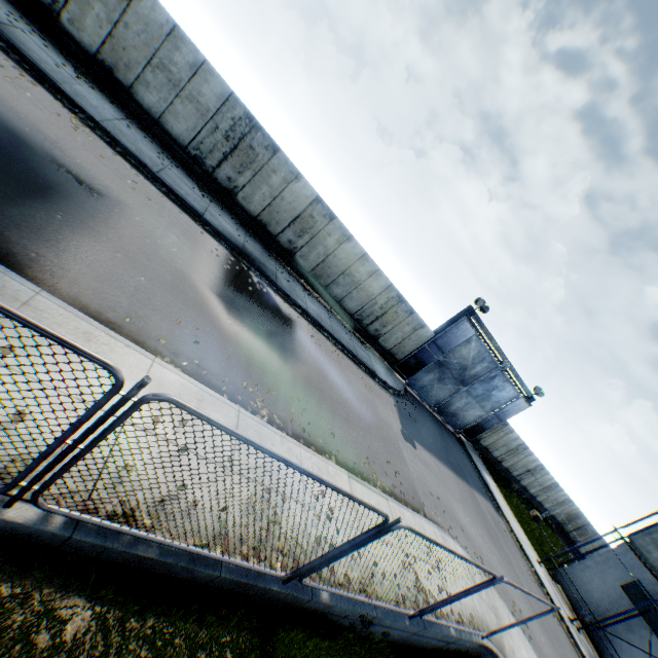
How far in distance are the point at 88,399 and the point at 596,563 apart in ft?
94.3

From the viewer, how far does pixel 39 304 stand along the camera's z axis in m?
4.73

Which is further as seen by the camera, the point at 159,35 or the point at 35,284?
the point at 159,35

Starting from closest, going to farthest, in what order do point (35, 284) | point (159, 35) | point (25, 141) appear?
point (35, 284) < point (25, 141) < point (159, 35)

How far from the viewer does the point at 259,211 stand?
48.6 feet

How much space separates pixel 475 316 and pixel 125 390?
64.2 feet

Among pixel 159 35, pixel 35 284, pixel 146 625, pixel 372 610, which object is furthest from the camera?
pixel 159 35

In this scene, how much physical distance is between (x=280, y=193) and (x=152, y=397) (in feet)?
44.5

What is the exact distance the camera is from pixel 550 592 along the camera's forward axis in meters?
17.7

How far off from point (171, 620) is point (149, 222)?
8.70 m

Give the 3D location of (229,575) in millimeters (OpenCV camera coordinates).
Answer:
(-1350, 3350, 4477)

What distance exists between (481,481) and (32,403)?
25.2 meters

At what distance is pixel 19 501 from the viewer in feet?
10.7

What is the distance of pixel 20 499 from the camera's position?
10.3ft

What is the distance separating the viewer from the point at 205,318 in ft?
27.0

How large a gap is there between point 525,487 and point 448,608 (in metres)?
31.6

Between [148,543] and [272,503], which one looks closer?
[148,543]

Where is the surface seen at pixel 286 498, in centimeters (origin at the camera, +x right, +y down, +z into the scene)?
(-81, 322, 626)

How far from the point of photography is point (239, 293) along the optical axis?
10664 millimetres

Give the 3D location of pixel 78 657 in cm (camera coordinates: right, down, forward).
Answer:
(-223, 292, 293)

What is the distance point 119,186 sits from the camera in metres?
8.91

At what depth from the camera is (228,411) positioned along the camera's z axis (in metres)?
6.48

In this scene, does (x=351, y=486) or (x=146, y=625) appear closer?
(x=146, y=625)
